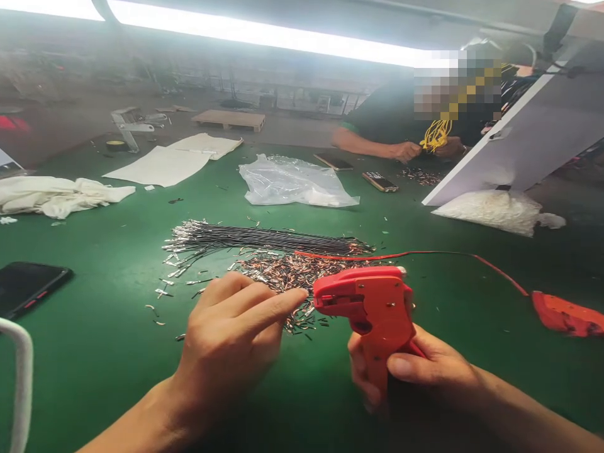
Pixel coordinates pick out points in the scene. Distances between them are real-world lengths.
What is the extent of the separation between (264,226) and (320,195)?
6.13 inches

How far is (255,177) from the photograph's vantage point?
456 millimetres

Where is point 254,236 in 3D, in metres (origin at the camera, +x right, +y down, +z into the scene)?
(-0.082, 0.023, 0.337)

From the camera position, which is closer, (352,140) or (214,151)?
(214,151)

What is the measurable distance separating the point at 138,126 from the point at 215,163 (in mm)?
235

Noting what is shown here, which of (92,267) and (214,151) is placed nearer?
(92,267)

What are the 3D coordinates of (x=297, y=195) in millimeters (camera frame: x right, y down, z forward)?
(-11, -96, 466)

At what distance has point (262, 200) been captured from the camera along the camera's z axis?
1.406 feet

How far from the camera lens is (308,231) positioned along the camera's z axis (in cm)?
38.2

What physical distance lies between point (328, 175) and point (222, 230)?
0.377 metres

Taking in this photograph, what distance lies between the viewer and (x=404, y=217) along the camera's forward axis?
47.5cm

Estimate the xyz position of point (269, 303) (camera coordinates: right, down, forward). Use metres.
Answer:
(-0.022, 0.068, 0.134)

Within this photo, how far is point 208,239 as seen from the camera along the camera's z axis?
32.6 centimetres

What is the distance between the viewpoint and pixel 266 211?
1.385 feet

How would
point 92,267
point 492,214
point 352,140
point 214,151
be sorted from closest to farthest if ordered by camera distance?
point 92,267 → point 492,214 → point 214,151 → point 352,140

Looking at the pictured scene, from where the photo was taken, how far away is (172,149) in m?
0.610

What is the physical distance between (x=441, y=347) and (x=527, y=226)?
48.3 centimetres

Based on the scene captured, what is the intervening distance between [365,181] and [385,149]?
26.8 cm

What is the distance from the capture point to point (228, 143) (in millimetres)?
700

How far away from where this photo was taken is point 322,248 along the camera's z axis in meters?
0.343

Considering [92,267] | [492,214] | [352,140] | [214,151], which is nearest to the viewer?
[92,267]

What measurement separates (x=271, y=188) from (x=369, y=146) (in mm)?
534
